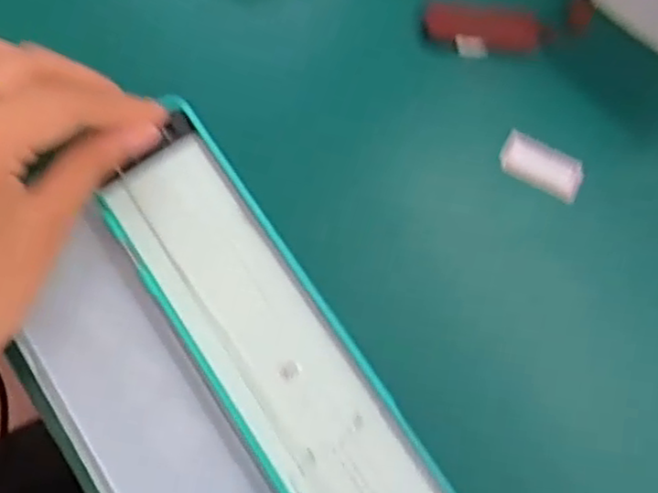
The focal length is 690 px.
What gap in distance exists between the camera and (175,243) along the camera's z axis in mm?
293

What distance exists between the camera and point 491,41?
32.9cm

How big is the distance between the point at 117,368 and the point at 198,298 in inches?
1.70

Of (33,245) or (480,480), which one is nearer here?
(33,245)

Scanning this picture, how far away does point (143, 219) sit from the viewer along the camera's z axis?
29.2 centimetres

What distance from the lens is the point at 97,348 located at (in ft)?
0.914

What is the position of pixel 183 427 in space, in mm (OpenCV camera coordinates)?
(-58, 72, 275)

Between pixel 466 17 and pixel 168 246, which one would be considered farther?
pixel 466 17

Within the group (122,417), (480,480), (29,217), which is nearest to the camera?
(29,217)

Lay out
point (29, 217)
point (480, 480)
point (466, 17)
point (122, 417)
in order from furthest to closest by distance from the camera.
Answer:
point (480, 480)
point (466, 17)
point (122, 417)
point (29, 217)

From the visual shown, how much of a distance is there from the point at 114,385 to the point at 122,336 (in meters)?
0.020

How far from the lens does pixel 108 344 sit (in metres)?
0.280

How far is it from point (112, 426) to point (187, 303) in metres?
0.057

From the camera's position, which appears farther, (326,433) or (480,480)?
(480,480)

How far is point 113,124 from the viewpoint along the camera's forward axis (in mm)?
257

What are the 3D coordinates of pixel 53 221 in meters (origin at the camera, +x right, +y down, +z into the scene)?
(-0.104, -0.009, 0.253)

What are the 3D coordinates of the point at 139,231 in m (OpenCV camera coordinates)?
(-0.081, -0.006, 0.291)

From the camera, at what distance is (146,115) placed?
27.0 centimetres

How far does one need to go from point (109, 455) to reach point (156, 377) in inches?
1.37

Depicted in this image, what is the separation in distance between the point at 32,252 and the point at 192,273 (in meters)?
0.067

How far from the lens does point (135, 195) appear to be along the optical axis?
0.962 feet

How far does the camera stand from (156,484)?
10.56 inches

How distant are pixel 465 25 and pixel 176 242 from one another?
166 mm
